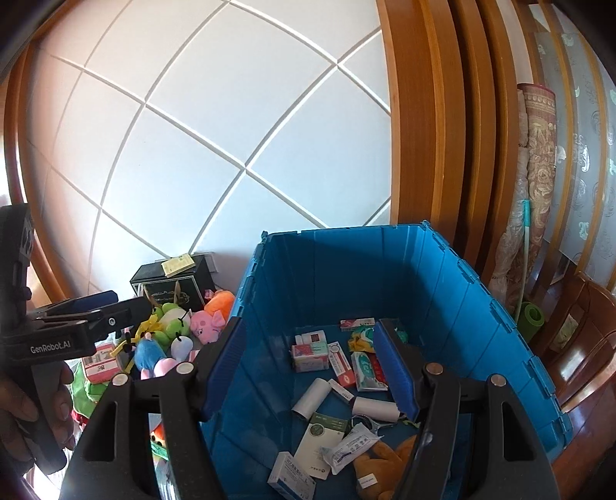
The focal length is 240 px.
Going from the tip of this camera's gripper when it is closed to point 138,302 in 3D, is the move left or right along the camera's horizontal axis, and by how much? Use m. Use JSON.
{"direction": "left", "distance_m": 0.125}

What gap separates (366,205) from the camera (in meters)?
0.755

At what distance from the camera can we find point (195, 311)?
74.6 cm

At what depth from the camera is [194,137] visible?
0.584 m

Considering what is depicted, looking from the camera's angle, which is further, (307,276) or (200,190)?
(200,190)

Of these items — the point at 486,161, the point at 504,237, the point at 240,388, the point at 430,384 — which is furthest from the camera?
the point at 504,237

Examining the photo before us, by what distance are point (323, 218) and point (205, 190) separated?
0.396m

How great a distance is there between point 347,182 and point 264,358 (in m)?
0.569

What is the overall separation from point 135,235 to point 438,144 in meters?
1.052

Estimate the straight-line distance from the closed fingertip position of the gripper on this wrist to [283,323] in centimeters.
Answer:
43.0

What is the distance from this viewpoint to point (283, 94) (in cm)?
55.2

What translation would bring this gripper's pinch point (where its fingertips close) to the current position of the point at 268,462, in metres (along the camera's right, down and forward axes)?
(-0.060, 0.273, 0.132)

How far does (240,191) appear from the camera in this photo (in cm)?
69.2

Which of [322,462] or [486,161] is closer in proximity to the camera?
[322,462]

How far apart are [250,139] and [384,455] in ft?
2.668

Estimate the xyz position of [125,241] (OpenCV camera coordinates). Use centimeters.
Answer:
(-70.2, -7.5, 71.7)

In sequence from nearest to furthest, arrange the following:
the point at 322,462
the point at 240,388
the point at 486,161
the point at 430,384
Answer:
the point at 430,384 < the point at 240,388 < the point at 322,462 < the point at 486,161

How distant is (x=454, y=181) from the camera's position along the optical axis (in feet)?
1.857

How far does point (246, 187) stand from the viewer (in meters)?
0.688

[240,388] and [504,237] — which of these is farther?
[504,237]

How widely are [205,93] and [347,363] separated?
844 millimetres

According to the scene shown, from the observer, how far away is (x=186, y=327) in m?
0.609

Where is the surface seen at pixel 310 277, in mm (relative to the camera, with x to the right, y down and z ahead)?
(9, 43, 616)

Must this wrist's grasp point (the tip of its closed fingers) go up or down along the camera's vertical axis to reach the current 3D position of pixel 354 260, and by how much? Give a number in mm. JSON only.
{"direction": "up", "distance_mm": 37}

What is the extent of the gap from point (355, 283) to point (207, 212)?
51.1cm

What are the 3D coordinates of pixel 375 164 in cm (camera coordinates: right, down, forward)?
(21.6, -30.5, 68.6)

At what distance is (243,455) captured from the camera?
0.671 ft
